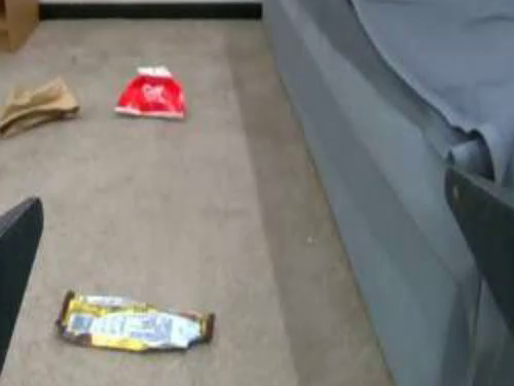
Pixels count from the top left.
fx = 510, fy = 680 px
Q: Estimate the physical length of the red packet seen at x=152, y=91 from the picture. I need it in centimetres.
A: close to 14.4cm
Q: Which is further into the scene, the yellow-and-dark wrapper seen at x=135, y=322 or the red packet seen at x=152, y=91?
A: It would be the red packet.
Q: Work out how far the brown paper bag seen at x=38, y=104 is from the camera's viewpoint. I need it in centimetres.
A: Close to 114.7cm.
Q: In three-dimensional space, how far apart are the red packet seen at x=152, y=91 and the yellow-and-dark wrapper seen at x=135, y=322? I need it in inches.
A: 23.5in
